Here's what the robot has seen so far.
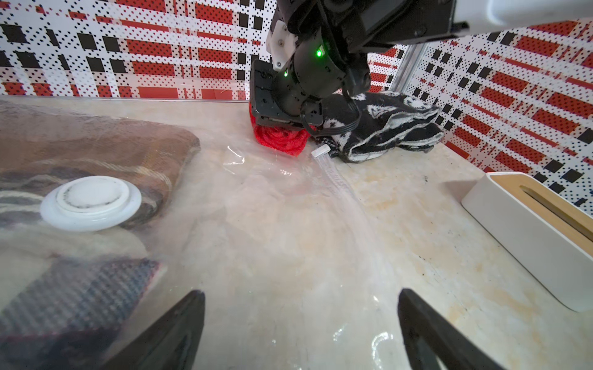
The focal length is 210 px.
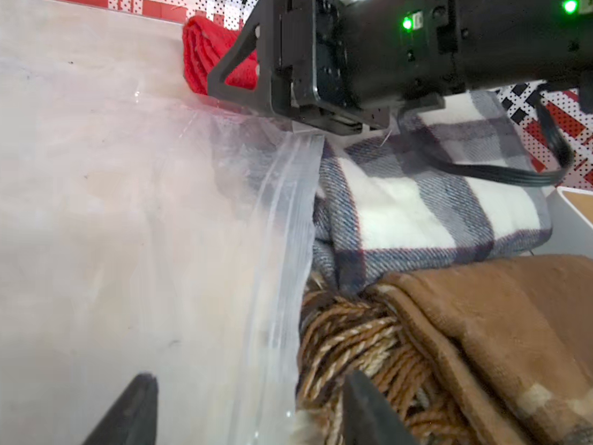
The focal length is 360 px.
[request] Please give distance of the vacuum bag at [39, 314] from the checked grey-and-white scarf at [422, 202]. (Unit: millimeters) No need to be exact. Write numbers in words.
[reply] two hundred eighty-six millimetres
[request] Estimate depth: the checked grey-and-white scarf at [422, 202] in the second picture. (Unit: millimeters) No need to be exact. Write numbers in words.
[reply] three hundred twenty millimetres
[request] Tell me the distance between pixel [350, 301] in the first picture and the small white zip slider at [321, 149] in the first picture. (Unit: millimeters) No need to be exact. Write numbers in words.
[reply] two hundred nineteen millimetres
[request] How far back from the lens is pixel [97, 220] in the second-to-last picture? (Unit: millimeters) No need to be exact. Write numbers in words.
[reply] one hundred forty-one millimetres
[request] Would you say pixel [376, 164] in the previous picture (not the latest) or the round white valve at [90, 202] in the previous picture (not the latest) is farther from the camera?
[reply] pixel [376, 164] in the previous picture (not the latest)
